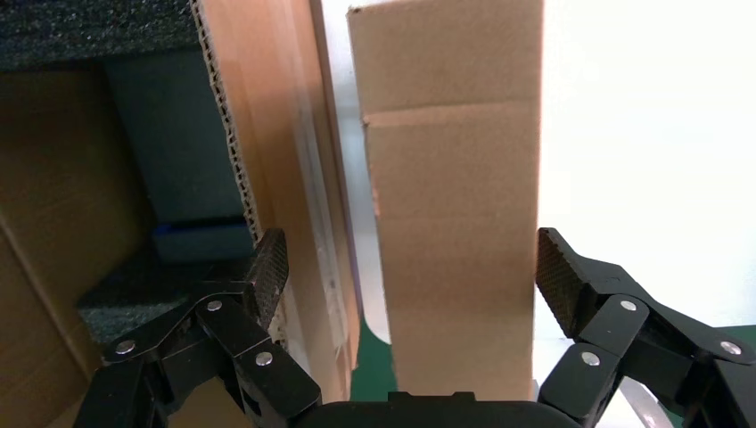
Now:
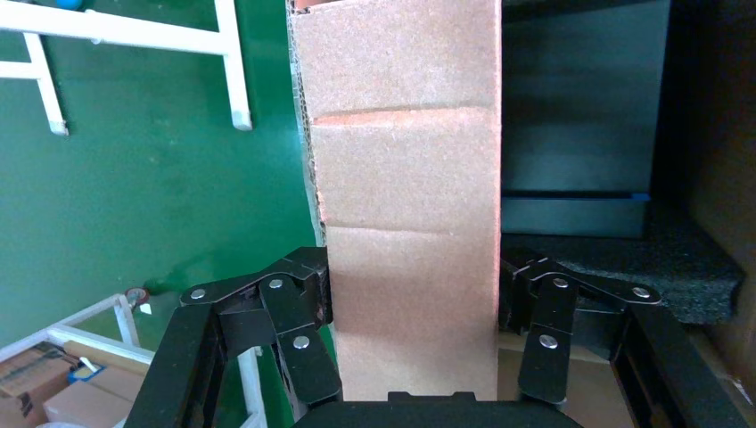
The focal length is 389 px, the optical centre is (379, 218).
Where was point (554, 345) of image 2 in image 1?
on the gripper
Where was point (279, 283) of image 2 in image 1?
on the gripper
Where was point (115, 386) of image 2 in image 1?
out of view
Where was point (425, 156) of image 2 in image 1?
moved
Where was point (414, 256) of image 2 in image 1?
moved
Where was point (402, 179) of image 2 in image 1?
moved
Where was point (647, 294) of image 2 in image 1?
on the gripper
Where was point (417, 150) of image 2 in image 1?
moved
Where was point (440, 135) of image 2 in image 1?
moved
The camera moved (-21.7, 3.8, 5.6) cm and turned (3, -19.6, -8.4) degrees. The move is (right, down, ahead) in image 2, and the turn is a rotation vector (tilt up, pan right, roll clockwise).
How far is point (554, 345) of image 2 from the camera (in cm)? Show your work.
Match in image 1: it moves with the camera, so can't triangulate
Estimated depth ≈ 9.1 cm
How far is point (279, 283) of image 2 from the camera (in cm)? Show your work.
Match in image 1: it moves with the camera, so can't triangulate
Estimated depth ≈ 12.0 cm
